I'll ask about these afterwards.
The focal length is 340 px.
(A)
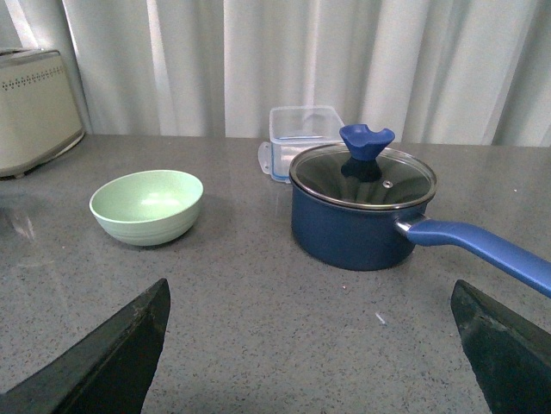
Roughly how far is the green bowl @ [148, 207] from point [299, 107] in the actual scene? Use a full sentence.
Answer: The distance of the green bowl @ [148, 207] from point [299, 107] is about 405mm.
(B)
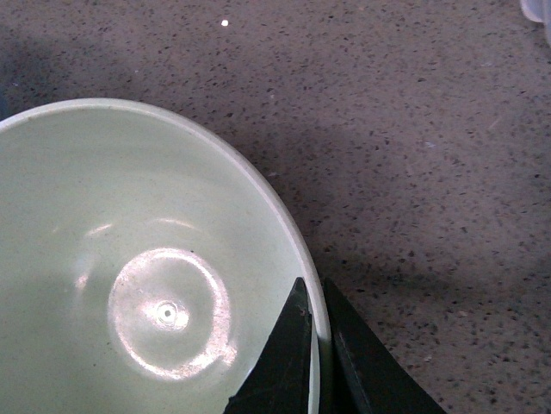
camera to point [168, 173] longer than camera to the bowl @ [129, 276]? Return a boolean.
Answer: false
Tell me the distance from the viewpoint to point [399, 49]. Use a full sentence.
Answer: Relative to the camera, point [399, 49] sits at a depth of 184mm.
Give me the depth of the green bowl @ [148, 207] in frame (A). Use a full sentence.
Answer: Seen from the camera, the green bowl @ [148, 207] in frame (A) lies at a depth of 484mm.
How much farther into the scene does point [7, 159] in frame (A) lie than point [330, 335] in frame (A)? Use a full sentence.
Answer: The distance from the camera to point [7, 159] in frame (A) minus the distance to point [330, 335] in frame (A) comes out to 249mm.
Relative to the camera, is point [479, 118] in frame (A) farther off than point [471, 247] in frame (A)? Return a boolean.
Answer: true
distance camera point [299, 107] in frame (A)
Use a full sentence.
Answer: Point [299, 107] in frame (A) has a depth from the camera of 737mm.
